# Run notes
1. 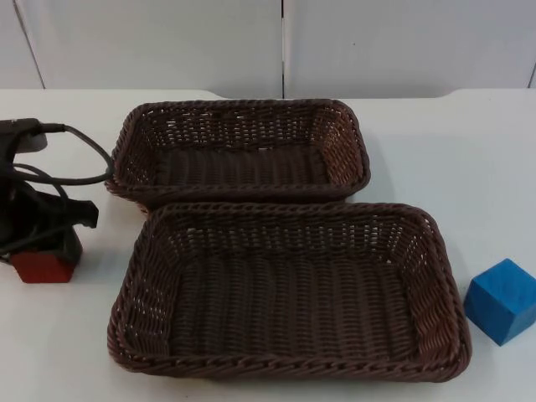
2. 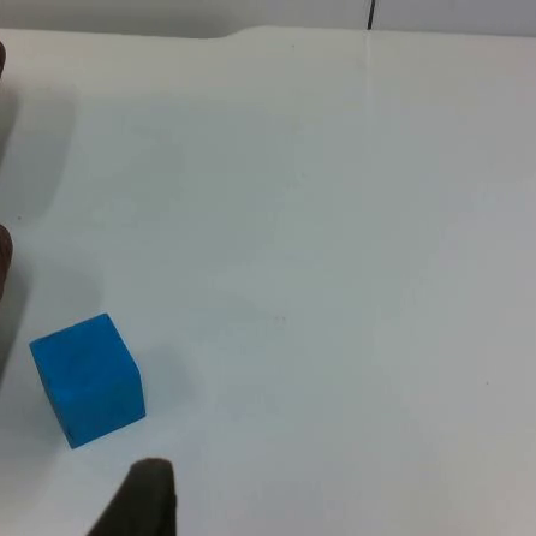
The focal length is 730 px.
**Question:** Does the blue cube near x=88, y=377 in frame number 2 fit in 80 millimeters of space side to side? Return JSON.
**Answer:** {"answer": true}

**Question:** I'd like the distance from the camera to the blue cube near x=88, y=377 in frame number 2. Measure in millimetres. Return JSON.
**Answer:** {"answer_mm": 407}

